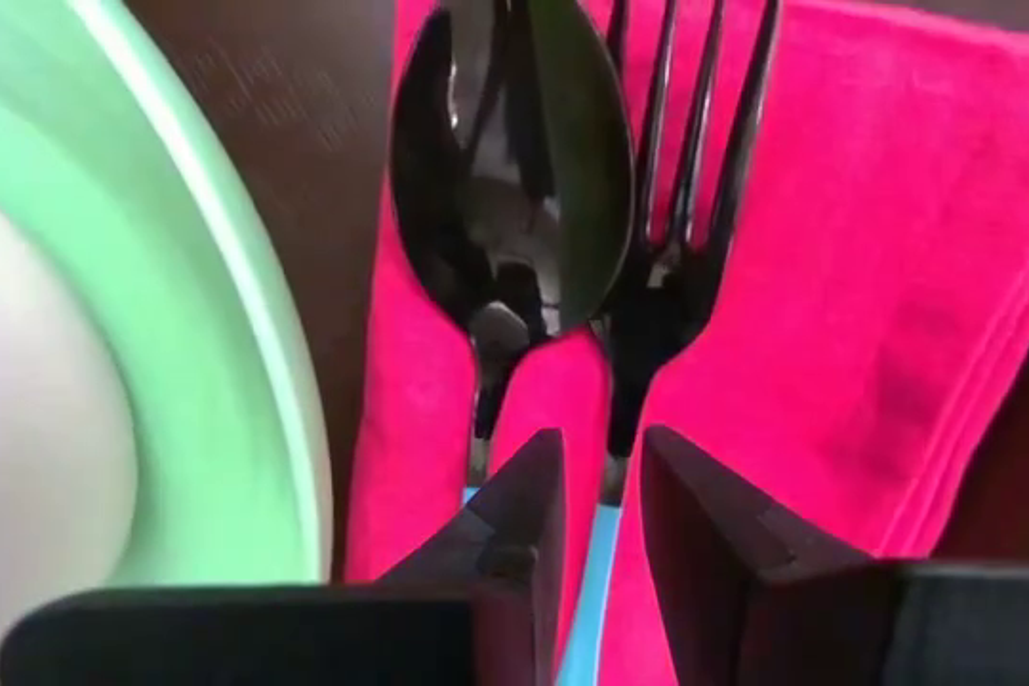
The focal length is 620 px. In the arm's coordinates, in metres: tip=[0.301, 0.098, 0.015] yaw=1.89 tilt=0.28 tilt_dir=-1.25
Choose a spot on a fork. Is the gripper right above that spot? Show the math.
Fork: pixel (656, 313)
Going straight down, the gripper lands at: (611, 410)
Error right in the image ≈ 0.008 m
Error up in the image ≈ 0.021 m
Image right, in the arm's axes = (cos(yaw), sin(yaw)) = (cos(1.89), sin(1.89)) = (-0.314, 0.949)
Image up, in the arm's axes = (-sin(yaw), cos(yaw)) = (-0.949, -0.314)
Move = error right · image right + error up · image up = 0.008 · (-0.314, 0.949) + 0.021 · (-0.949, -0.314) = (-0.022, 0.001) m
New position = tip + move = (0.301, 0.098) + (-0.022, 0.001) = (0.279, 0.099) m
Distance to move = √((-0.022)² + 0.001²) = 0.022 m
Lined up (within 0.02 m)? 0.022 ≥ 0.02, so no
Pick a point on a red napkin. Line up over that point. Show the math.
Red napkin: pixel (949, 130)
Going straight down, the gripper lands at: (611, 410)
Error right in the image ≈ 0.049 m
Error up in the image ≈ 0.053 m
Image right, in the arm's axes = (cos(yaw), sin(yaw)) = (cos(1.89), sin(1.89)) = (-0.314, 0.949)
Image up, in the arm's axes = (-sin(yaw), cos(yaw)) = (-0.949, -0.314)
Move = error right · image right + error up · image up = 0.049 · (-0.314, 0.949) + 0.053 · (-0.949, -0.314) = (-0.066, 0.030) m
New position = tip + move = (0.301, 0.098) + (-0.066, 0.030) = (0.235, 0.128) m
Distance to move = √((-0.066)² + 0.030²) = 0.072 m
Lined up before the move (within 0.02 m)? 0.072 ≥ 0.02, so no
